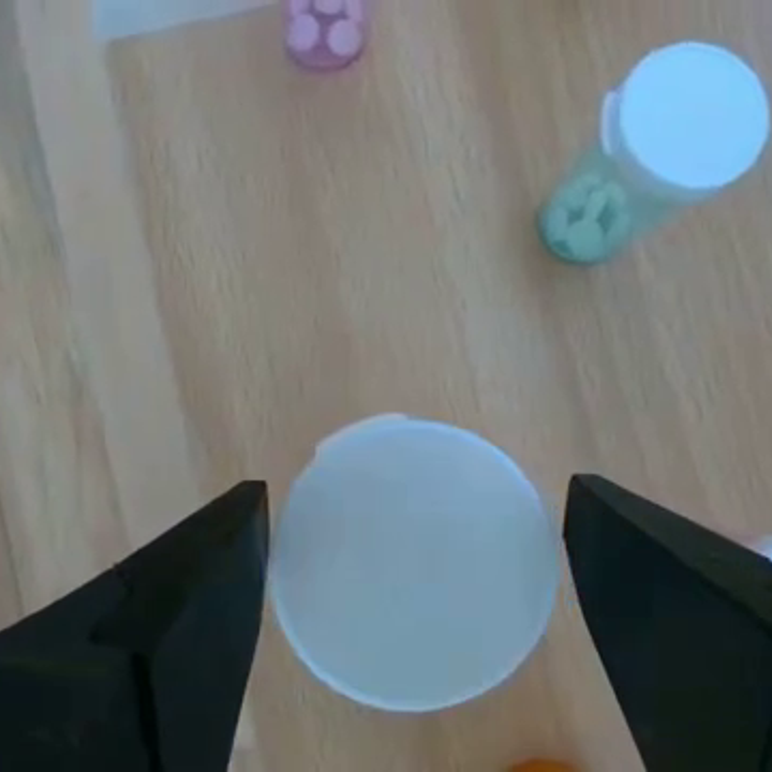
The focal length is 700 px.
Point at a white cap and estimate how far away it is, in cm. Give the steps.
Location: (410, 562)
Opposite edges: (372, 707), (456, 428)
Apparent span = √((456 - 372)² + (707 - 428)²) = 291 px
True span ≈ 3.9 cm
Distance from the camera = focal length · true span / apparent span = 700 · 3.9 / 291 = 9.4 cm
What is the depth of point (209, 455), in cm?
17.1
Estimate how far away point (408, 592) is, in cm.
8.7
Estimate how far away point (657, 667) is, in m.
0.079
